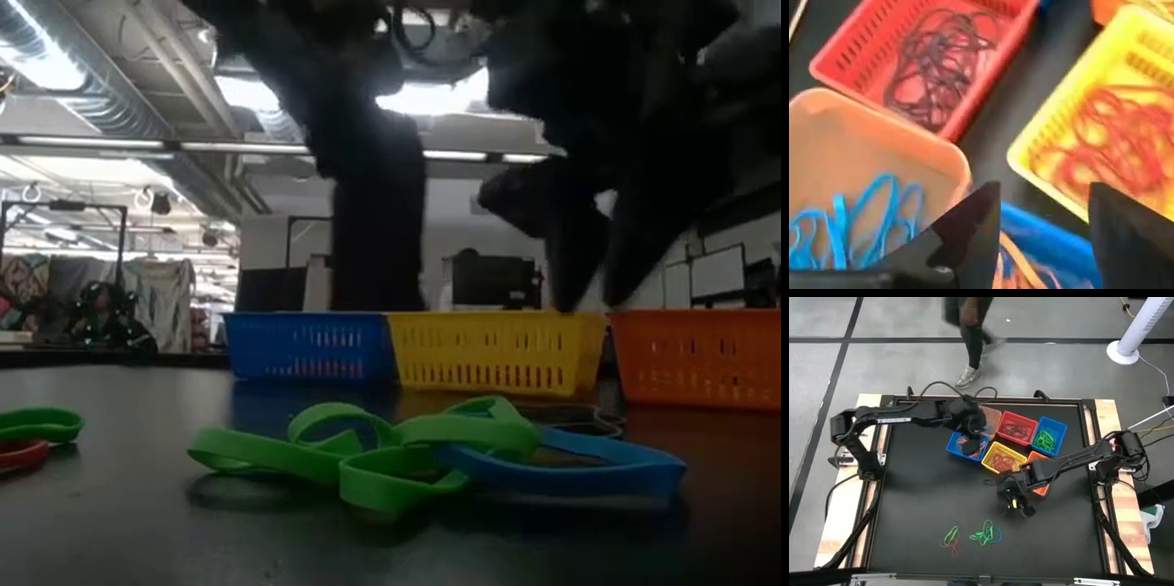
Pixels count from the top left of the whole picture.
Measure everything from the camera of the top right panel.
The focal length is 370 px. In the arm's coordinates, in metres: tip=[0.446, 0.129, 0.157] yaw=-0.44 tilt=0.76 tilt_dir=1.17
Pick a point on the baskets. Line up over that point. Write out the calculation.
Baskets: at (1146, 130)
Spot straight below the gripper: (1038, 249)
Gap right in the picture ≈ 0.087 m
Gap up in the picture ≈ 0.091 m
Picture right, in the arm's axes = (cos(yaw), sin(yaw)) = (cos(-0.44), sin(-0.44)) = (0.905, -0.426)
Picture up, in the arm's axes = (-sin(yaw), cos(yaw)) = (0.426, 0.905)
Move = gap right × picture right + gap up × picture up = 0.087 × (0.905, -0.426) + 0.091 × (0.426, 0.905) = (0.118, 0.045) m
Goal = tip + move = (0.446, 0.129) + (0.118, 0.045) = (0.564, 0.174) m
Length of the move = √(0.118² + 0.045²) = 0.126 m
Lined up to begin with (within 0.02 m)? 0.126 ≥ 0.02, so no
